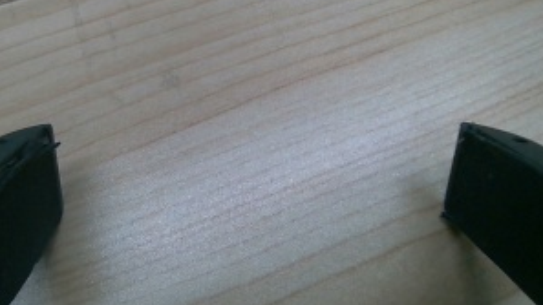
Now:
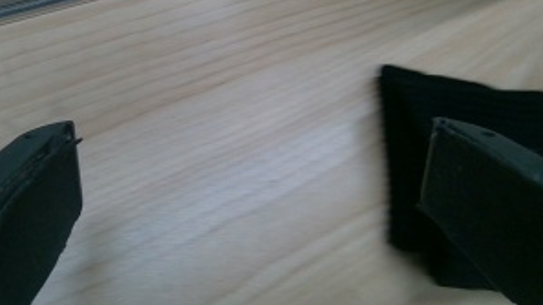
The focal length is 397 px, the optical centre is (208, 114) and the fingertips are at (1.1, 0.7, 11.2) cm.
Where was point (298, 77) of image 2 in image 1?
[489, 44]
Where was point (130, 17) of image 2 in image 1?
out of view
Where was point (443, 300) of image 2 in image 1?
out of view
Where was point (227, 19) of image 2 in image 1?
out of view
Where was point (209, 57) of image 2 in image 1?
[362, 16]
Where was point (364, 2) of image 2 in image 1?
out of view
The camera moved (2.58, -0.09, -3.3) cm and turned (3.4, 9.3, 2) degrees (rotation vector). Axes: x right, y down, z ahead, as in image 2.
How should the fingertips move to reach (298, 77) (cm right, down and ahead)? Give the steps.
Same point in image 1: (489, 44)
Lens distortion: small
Without the rotation = (489, 44) rotated by (-3.4, -9.3, -2) degrees = (398, 66)
Disparity in x = 398 - 298 = 100 px
Pixels from centre = 398 - 208 = 190 px
Depth = (focal length * move right - pixels from centre * move ahead) / disparity = (397 * 2.58 - 190 * (-3.3)) / 100 = (1024.26 - (-627)) / 100 = 1651.26 / 100 = 16.5 cm
Right of the camera = (x - centre x) * depth / focal length = (298 - 208) * 16.5 / 397 = 3.7 cm
Down from the camera = (y - centre y) * depth / focal length = (77 - 114) * 16.5 / 397 = -1.5 cm
From the fingertips = (right, down, depth) - fingertips = (3.7, -1.5, 16.5) - (1.1, 0.7, 11.2) = (2.6, -2.2, 5.3) cm
Between the fingers? no
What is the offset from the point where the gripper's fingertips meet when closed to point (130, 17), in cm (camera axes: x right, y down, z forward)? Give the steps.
Same point in image 1: out of view, so can't triangulate
Depth by eye ≈ 16.8 cm
Right of the camera = (x - centre x) * depth / focal length = (130 - 208) * 16.8 / 397 = -3.3 cm
Down from the camera = (y - centre y) * depth / focal length = (17 - 114) * 16.8 / 397 = -4.1 cm
From the fingertips = (right, down, depth) - fingertips = (-3.3, -4.1, 16.8) - (1.1, 0.7, 11.2) = (-4.4, -4.8, 5.6) cm
Between the fingers? no
